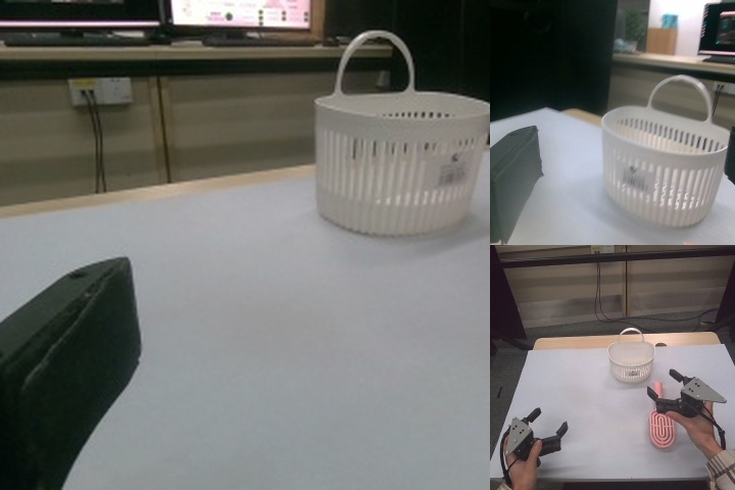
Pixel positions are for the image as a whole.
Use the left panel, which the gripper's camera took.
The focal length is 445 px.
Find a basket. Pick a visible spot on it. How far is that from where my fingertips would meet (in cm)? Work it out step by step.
Where the fingertips would meet: pixel (340, 274), depth ≈ 11.4 cm
Basket: pixel (401, 158), depth ≈ 33.7 cm
Forward = object depth - fingertip depth = 33.7 - 11.4 = 22.3 cm
Right of the fingertips ≈ 6.5 cm
Down from the fingertips ≈ -7.3 cm
Total distance = sqrt(forward^2 + right^2 + down^2) = sqrt(22.3^2 + 6.5^2 + (-7.3)^2) = 24.3 cm
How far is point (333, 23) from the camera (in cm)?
205.2
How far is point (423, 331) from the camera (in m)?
0.26
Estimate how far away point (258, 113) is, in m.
1.58
